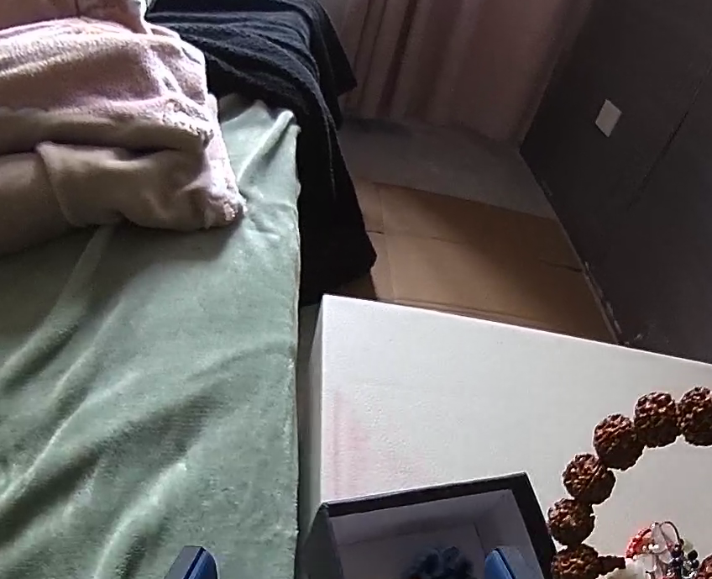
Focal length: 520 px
40 cm — is the spot at pixel 231,42 closer than that to the camera? No.
How far is the spot at pixel 516,174 from me, looking through this camera? 163.5 cm.
I need the actual distance from the spot at pixel 516,174 to the spot at pixel 231,42, not the on-screen one. 122.8 cm.
How much more distant from the viewpoint is the spot at pixel 531,39 than the spot at pixel 27,544? 121.8 cm.
Which would the camera see as farther away: the spot at pixel 497,86 or the spot at pixel 626,136? The spot at pixel 497,86.
What's the depth of the spot at pixel 407,404 in this frame? 31.2 cm.
Distance of the spot at pixel 626,136 relative to the spot at pixel 407,404? 119.6 cm.
